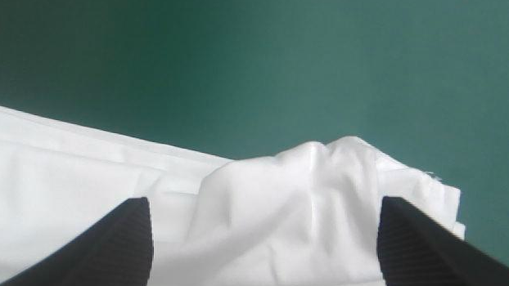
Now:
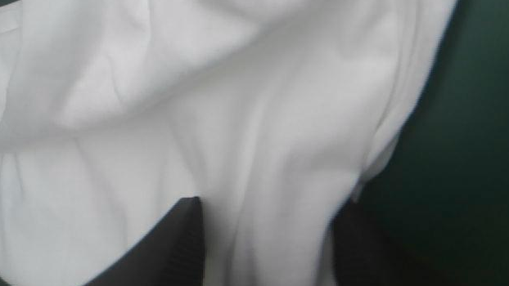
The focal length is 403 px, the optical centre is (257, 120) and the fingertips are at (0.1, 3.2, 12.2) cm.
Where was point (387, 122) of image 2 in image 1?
out of view
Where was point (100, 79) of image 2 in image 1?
[257, 261]
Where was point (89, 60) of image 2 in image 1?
[254, 245]
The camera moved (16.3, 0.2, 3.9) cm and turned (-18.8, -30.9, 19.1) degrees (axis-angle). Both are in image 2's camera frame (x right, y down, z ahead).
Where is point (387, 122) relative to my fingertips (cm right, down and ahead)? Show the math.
Same point in image 1: out of view, so can't triangulate
Depth by eye ≈ 11.0 cm
Right of the camera = (x - centre x) · depth / focal length = (387 - 257) · 11.0 / 403 = 3.5 cm
Down from the camera = (y - centre y) · depth / focal length = (122 - 120) · 11.0 / 403 = 0.1 cm
Offset = (right, down, depth) - fingertips = (3.5, 0.1, 11.0) - (0.1, 3.2, 12.2) = (3.4, -3.1, -1.2) cm
Between the fingers? no
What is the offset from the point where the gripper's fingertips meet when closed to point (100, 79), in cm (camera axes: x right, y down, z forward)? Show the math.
Same point in image 1: (257, 261)
Lens distortion: small
With the camera's turn undone = (257, 261) rotated by (18.8, 30.9, -19.1) degrees = (521, 86)
Shift in x = 521 - 100 = 421 px
Pixels from centre = 521 - 257 = 264 px
Depth = (focal length · move right - pixels from centre · move ahead) / shift = (403 · 16.3 - 264 · 3.9) / 421 = (6568.9 - 1029.6) / 421 = 5539.3 / 421 = 13.2 cm
Right of the camera = (x - centre x) · depth / focal length = (100 - 257) · 13.2 / 403 = -5.1 cm
Down from the camera = (y - centre y) · depth / focal length = (79 - 120) · 13.2 / 403 = -1.3 cm
Offset = (right, down, depth) - fingertips = (-5.1, -1.3, 13.2) - (0.1, 3.2, 12.2) = (-5.2, -4.5, 1.0) cm
Between the fingers? no
